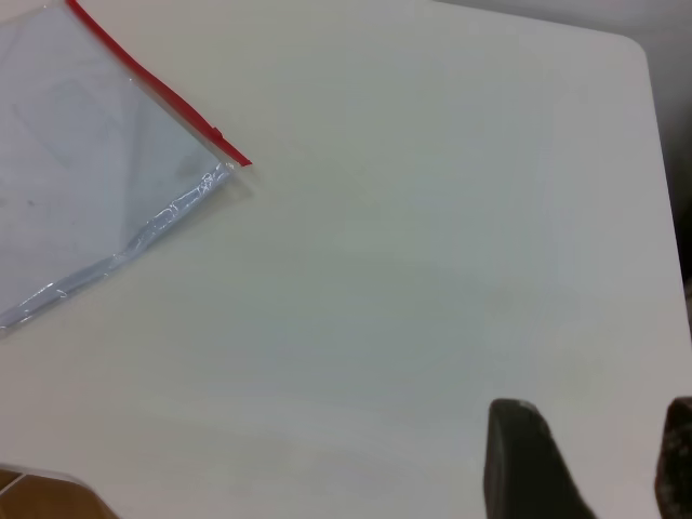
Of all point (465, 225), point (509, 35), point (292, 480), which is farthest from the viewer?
point (509, 35)

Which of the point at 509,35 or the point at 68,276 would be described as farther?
the point at 509,35

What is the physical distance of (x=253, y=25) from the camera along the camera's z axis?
2.293 ft

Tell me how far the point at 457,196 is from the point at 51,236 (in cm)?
35.1

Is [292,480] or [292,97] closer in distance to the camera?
[292,480]

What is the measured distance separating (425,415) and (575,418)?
0.375ft

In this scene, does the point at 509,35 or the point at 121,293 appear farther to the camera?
the point at 509,35

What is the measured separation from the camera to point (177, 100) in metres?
0.630

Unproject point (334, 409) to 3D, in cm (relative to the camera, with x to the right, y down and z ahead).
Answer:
(-0.4, 10.7, 48.7)

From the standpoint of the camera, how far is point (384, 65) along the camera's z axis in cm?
68.4

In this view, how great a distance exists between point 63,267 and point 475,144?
386mm

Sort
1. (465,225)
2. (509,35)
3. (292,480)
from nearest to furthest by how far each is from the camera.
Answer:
(292,480) < (465,225) < (509,35)

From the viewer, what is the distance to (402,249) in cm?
56.6

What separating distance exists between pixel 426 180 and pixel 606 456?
0.907 feet

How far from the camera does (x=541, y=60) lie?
0.709 m

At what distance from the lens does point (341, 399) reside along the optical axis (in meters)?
0.492

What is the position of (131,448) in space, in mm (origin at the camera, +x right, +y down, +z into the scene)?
(-145, 128, 462)

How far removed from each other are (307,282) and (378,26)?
13.03 inches

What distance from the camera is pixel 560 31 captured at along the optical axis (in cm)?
73.6

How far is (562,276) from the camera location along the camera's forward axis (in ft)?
1.858

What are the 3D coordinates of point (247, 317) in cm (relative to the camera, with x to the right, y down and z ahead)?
(-7.4, 4.1, 52.1)

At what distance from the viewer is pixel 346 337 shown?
51.9cm

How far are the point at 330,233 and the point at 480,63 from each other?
0.900 feet
